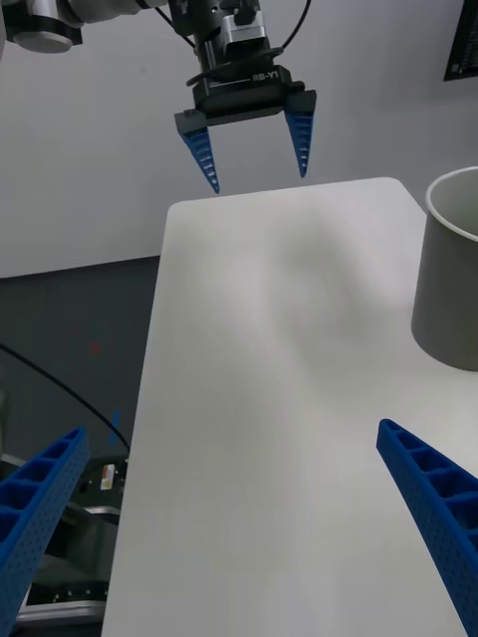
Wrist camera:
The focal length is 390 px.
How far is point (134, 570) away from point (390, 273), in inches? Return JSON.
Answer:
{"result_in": 24.9}
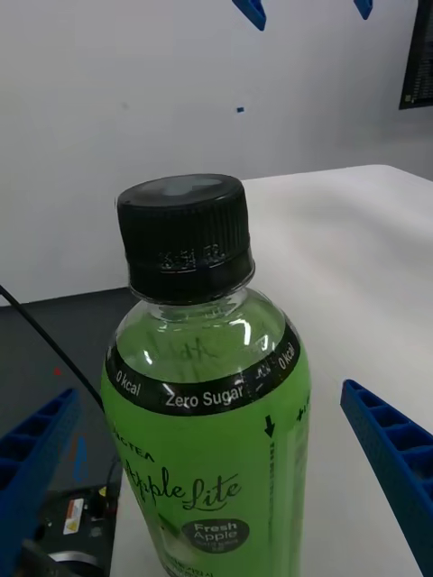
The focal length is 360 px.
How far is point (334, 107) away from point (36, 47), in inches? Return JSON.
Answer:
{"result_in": 50.1}
